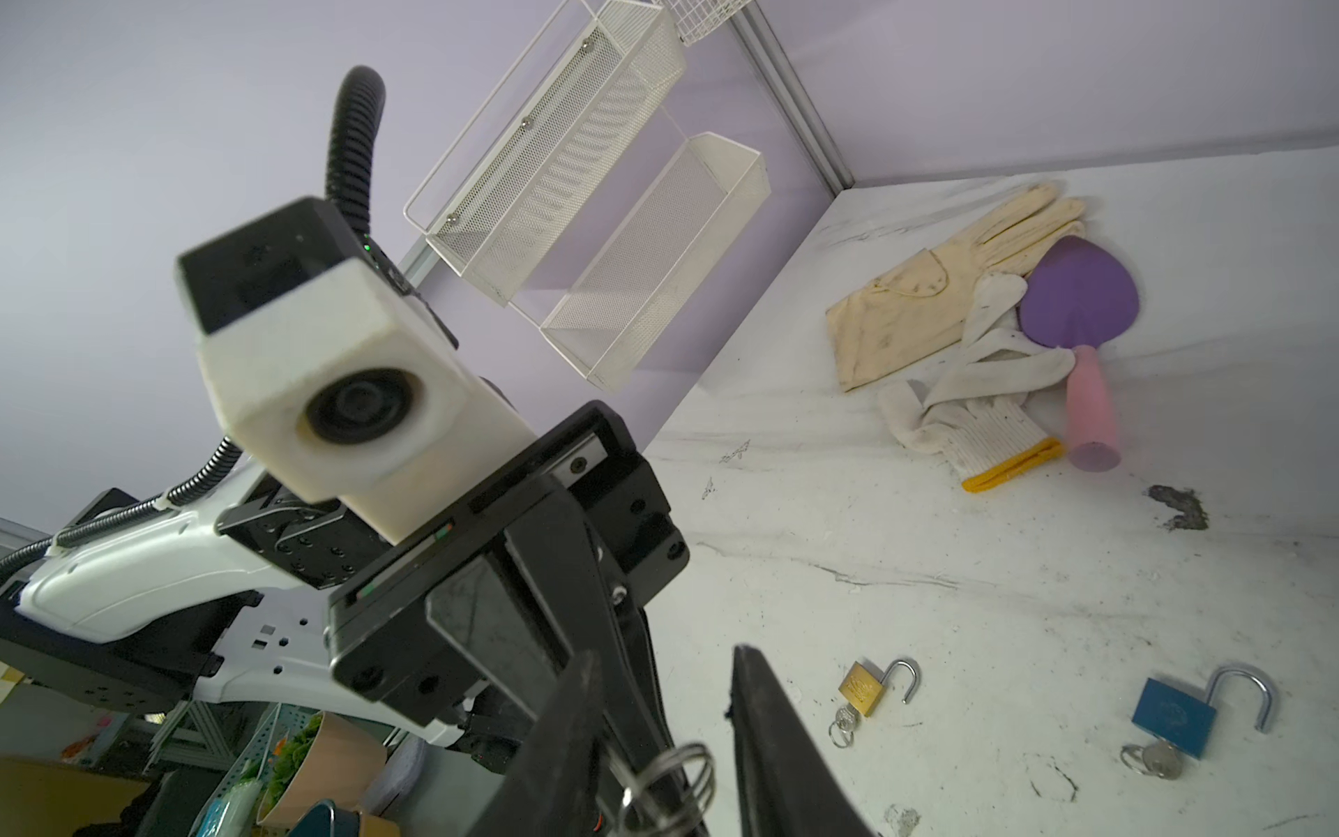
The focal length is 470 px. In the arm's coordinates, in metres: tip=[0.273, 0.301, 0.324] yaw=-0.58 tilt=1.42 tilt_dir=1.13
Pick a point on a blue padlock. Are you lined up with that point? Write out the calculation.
Blue padlock: pixel (1171, 713)
Where the gripper would land, going straight down: below the picture
Offset right in the picture ≈ 0.087 m
Offset up in the picture ≈ 0.050 m
Picture right, in the arm's axes = (cos(yaw), sin(yaw)) = (cos(-0.58), sin(-0.58)) = (0.836, -0.548)
Picture up, in the arm's axes = (-sin(yaw), cos(yaw)) = (0.548, 0.836)
Move = offset right × picture right + offset up × picture up = 0.087 × (0.836, -0.548) + 0.050 × (0.548, 0.836) = (0.100, -0.006) m
New position = tip + move = (0.273, 0.301) + (0.100, -0.006) = (0.373, 0.295) m
Distance to move = √(0.100² + (-0.006)²) = 0.100 m
Lined up (within 0.02 m)? 0.100 ≥ 0.02, so no
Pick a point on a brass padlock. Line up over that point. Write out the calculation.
Brass padlock: pixel (860, 687)
Where the gripper would land, going straight down: below the picture
Offset right in the picture ≈ -0.064 m
Offset up in the picture ≈ 0.104 m
Picture right, in the arm's axes = (cos(yaw), sin(yaw)) = (cos(-0.58), sin(-0.58)) = (0.836, -0.548)
Picture up, in the arm's axes = (-sin(yaw), cos(yaw)) = (0.548, 0.836)
Move = offset right × picture right + offset up × picture up = -0.064 × (0.836, -0.548) + 0.104 × (0.548, 0.836) = (0.003, 0.122) m
New position = tip + move = (0.273, 0.301) + (0.003, 0.122) = (0.276, 0.423) m
Distance to move = √(0.003² + 0.122²) = 0.122 m
Lined up before the move (within 0.02 m)? 0.122 ≥ 0.02, so no
